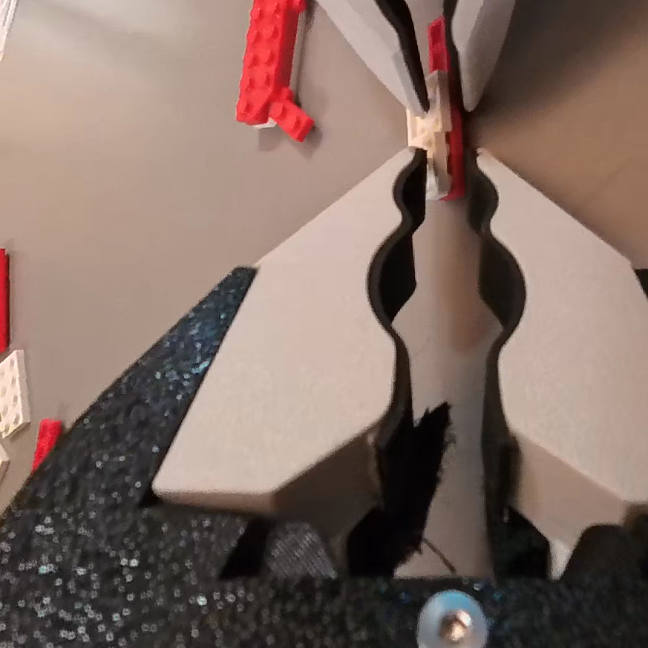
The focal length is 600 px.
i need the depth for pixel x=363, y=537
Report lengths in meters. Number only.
0.165
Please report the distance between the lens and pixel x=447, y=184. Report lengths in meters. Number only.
0.143
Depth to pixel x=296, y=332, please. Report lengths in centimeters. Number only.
8.8
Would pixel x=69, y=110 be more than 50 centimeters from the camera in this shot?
no
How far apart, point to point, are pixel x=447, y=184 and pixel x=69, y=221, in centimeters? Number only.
19.5
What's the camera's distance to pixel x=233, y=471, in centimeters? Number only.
7.3
